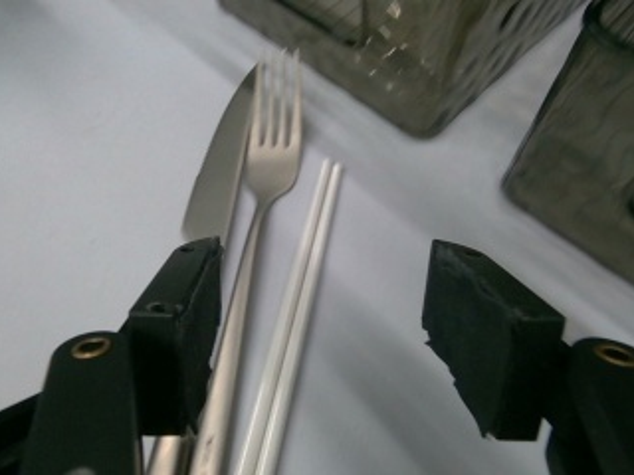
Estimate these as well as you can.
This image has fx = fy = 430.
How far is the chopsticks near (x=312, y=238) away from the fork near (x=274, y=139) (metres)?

0.053 m

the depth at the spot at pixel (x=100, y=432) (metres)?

0.050 m

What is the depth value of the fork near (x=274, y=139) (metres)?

0.195 m

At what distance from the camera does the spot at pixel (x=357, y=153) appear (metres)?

0.189 m

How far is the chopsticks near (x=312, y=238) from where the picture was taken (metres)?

0.174 m

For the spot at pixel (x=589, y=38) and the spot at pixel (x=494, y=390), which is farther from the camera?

The spot at pixel (x=589, y=38)

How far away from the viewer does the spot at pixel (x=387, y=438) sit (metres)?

0.141 m

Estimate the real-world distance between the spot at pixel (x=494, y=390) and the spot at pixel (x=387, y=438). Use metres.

0.077 m

